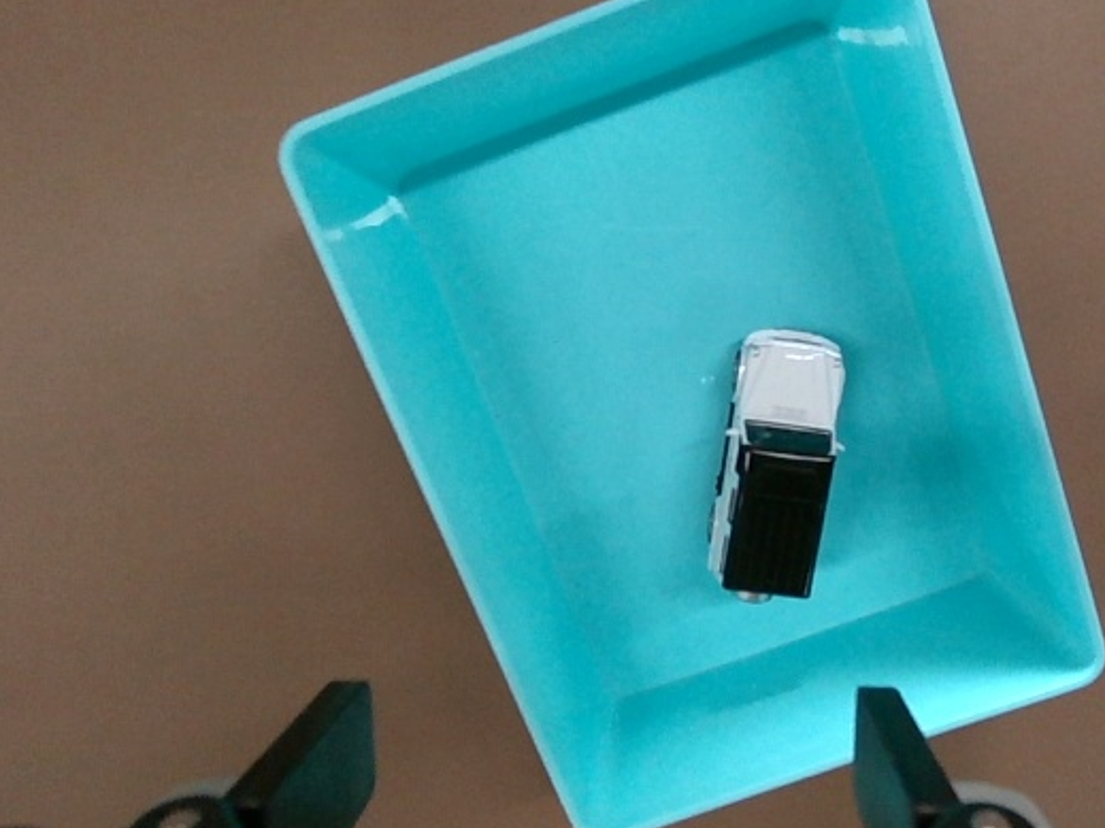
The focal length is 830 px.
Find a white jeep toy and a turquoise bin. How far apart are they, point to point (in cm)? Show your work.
White jeep toy: pixel (782, 465), depth ~ 37.7 cm
Turquoise bin: pixel (631, 41), depth ~ 33.1 cm
Gap across the image ~ 18.6 cm
Depth gap = 37.7 - 33.1 = 4.6 cm
Total distance = sqrt(gap across the image**2 + depth gap**2) = sqrt(18.6**2 + 4.6**2) = 19.2 cm
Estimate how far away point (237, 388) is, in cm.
41.5
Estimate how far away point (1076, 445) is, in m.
0.430
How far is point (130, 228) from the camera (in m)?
0.399
